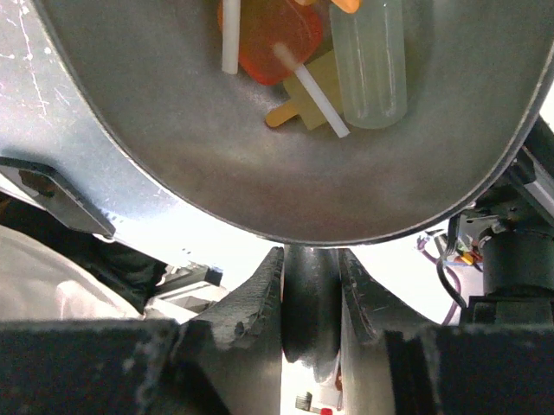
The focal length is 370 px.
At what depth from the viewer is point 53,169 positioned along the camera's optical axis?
0.471m

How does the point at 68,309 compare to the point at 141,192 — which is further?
the point at 68,309

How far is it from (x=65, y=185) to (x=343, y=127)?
474 mm

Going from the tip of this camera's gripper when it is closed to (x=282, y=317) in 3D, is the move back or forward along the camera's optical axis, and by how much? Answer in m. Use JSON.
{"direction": "back", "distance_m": 0.031}

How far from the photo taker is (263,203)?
0.312 ft

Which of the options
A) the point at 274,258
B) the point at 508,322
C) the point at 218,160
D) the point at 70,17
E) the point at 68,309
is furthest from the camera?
the point at 68,309

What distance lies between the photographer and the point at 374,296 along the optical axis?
3.55 inches

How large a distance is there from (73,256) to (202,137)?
0.857 meters

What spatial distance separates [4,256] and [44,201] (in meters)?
0.380

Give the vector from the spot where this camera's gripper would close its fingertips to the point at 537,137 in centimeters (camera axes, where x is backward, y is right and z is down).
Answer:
(-10.7, 17.7, -7.0)

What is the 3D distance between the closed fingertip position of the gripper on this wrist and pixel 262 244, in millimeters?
366

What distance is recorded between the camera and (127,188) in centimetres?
46.8

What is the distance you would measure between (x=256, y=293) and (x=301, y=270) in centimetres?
2.2

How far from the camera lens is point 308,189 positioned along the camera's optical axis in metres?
0.097

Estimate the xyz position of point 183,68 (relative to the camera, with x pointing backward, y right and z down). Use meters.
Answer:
(-0.094, -0.023, -0.034)

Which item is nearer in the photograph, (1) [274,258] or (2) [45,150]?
(1) [274,258]

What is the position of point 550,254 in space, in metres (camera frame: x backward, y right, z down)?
(-0.294, 0.234, 0.040)

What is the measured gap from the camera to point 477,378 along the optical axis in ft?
0.100

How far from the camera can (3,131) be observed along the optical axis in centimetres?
42.7

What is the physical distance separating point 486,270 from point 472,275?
0.114 meters

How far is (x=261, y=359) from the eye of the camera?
0.267 feet

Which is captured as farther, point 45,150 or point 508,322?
point 45,150

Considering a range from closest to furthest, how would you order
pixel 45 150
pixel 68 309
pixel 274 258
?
pixel 274 258 → pixel 45 150 → pixel 68 309

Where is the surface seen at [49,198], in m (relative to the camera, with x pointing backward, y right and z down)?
(-0.525, -0.300, -0.012)

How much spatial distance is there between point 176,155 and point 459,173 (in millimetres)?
63

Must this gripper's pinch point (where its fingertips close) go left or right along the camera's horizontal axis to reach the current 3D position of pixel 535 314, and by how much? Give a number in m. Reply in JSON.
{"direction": "right", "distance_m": 0.175}

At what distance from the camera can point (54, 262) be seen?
0.823 metres
